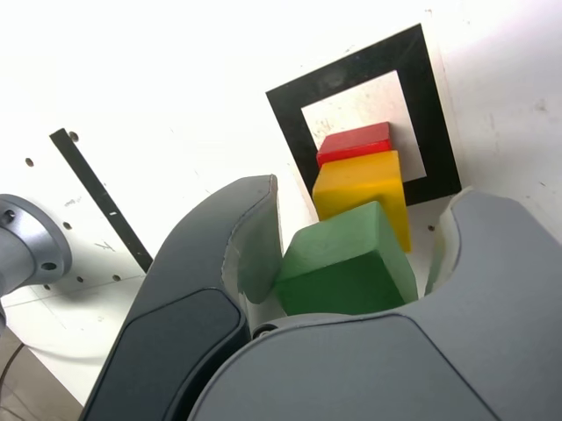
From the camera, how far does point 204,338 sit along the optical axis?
0.211 feet

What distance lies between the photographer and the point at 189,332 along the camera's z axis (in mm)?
66

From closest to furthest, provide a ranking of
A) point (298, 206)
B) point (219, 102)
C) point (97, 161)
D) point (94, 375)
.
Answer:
point (219, 102)
point (298, 206)
point (97, 161)
point (94, 375)

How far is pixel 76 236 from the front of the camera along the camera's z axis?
13.29 inches

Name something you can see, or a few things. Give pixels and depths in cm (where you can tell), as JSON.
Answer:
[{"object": "narrow black strip", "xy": [97, 197], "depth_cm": 30.6}, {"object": "green cube", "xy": [347, 263]}, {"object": "red cube", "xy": [355, 143], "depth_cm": 19.2}, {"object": "yellow cube", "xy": [360, 183], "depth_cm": 15.6}]

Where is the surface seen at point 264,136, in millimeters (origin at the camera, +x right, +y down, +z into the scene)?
(-9, -52, 238)

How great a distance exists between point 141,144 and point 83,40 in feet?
0.26

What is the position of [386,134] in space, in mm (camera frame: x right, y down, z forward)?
(60, -42, 189)

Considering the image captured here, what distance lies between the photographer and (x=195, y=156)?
260 millimetres

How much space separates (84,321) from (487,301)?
17.85 inches

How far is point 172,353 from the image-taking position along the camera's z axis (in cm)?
6.3

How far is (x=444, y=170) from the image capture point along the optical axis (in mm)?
218

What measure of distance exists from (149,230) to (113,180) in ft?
0.17

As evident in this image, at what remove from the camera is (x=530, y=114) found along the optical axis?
0.19 metres

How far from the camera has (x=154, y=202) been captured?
0.955ft

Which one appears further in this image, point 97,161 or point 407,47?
point 97,161

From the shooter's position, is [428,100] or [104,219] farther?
[104,219]

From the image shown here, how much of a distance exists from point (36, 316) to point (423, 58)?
50.4cm
